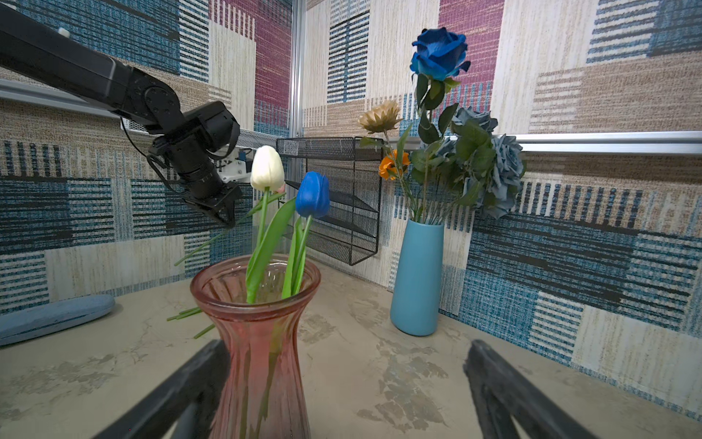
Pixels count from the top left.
Between the white tulip near (267,168) and the blue vase, the bigger one in real life is the blue vase.
For the white tulip near (267,168) to get to the blue vase, it must be dragged across the image to the right.
In this shot, the vertical image direction of the blue vase with respect to the white tulip near (267,168) is down.
Distance to the camera of the blue vase, compared with the blue tulip near (313,194): farther.
The blue vase is the target; the vertical direction the blue tulip near (313,194) needs to travel in the image is down.
Camera depth of the white tulip near (267,168) relative to the blue vase: closer.
